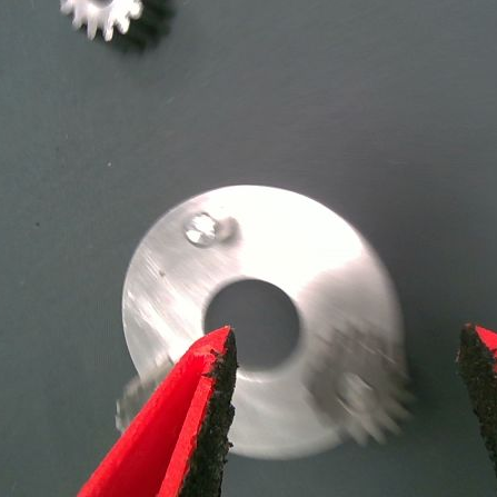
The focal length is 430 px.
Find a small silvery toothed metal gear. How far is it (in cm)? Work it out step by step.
Position in the image: (119, 1)
Edge pixels: (60, 5), (168, 5)
Span in the image = 168 - 60 = 108 px
Actual span ≈ 4.3 cm
Depth = focal length · actual span / span in the image = 430 · 4.3 / 108 = 17.1 cm
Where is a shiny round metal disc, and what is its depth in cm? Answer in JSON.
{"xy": [237, 232], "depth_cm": 18.6}
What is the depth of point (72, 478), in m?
0.23
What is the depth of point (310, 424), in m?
0.20
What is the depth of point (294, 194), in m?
0.18
